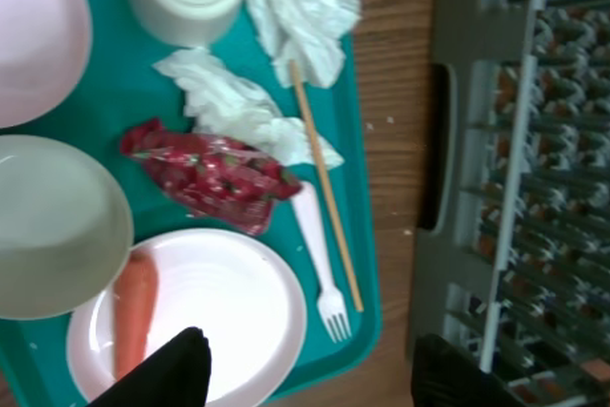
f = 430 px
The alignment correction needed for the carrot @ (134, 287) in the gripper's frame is 5.1 in left and 5.0 in down.
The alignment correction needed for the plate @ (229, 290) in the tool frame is 2.8 in left and 6.3 in down.
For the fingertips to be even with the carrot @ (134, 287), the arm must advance 7.2 in.
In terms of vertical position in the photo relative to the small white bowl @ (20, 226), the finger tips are further down.
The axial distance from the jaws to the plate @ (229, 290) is 8.8 in.
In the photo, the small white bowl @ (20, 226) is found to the left of the gripper.
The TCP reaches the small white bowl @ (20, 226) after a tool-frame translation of 8.0 in left, 3.1 in down and 7.4 in forward.
